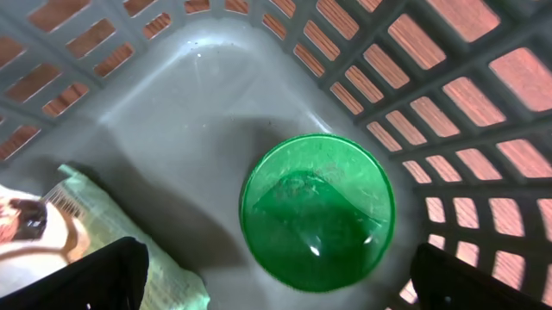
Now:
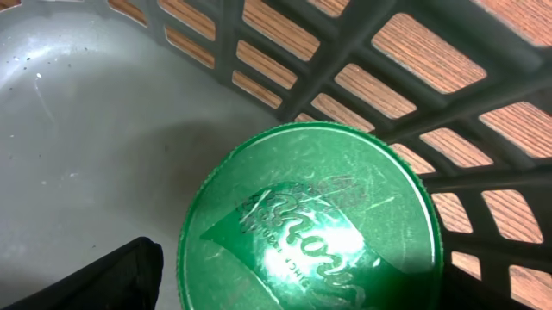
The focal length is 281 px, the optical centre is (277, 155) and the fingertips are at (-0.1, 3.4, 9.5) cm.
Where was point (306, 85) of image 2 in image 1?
[387, 104]
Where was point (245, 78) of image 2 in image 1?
[341, 89]
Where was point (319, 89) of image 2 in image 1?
[396, 108]
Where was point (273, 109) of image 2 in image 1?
[353, 115]
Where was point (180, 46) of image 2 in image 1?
[301, 57]
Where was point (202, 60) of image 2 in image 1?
[314, 70]
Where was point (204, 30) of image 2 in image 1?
[329, 53]
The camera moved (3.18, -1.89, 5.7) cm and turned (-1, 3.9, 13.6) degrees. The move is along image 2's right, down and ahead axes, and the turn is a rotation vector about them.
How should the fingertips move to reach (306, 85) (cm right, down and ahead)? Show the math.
Same point in image 1: (387, 104)
Lens distortion: small
Without the rotation = (387, 104) rotated by (1, -3.9, -13.6) degrees = (351, 78)
Disparity in x = 351 − 306 = 45 px
Pixels from centre = 351 − 277 = 74 px
Depth = (focal length × move right − pixels from centre × move ahead) / disparity = (281 × 3.18 − 74 × 5.7) / 45 = (893.58 − 421.8) / 45 = 471.78 / 45 = 10.5 cm
Right of the camera = (x − centre x) × depth / focal length = (306 − 277) × 10.5 / 281 = 1.1 cm
Down from the camera = (y − centre y) × depth / focal length = (85 − 155) × 10.5 / 281 = -2.6 cm
From the fingertips = (right, down, depth) − fingertips = (1.1, -2.6, 10.5) − (-0.1, 3.4, 9.5) = (1.2, -6.0, 1.0) cm
Is that point where the fingertips would close? no
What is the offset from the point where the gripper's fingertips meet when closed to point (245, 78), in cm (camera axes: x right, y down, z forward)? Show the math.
Same point in image 1: (341, 89)
Lens distortion: small
Without the rotation = (341, 89) rotated by (1, -3.9, -13.6) degrees = (304, 74)
Disparity in x = 304 − 245 = 59 px
Pixels from centre = 304 − 277 = 27 px
Depth = (focal length × move right − pixels from centre × move ahead) / disparity = (281 × 3.18 − 27 × 5.7) / 59 = (893.58 − 153.9) / 59 = 739.68 / 59 = 12.5 cm
Right of the camera = (x − centre x) × depth / focal length = (245 − 277) × 12.5 / 281 = -1.4 cm
Down from the camera = (y − centre y) × depth / focal length = (78 − 155) × 12.5 / 281 = -3.4 cm
From the fingertips = (right, down, depth) − fingertips = (-1.4, -3.4, 12.5) − (-0.1, 3.4, 9.5) = (-1.3, -6.8, 3.0) cm
Is that point where the fingertips would close? no
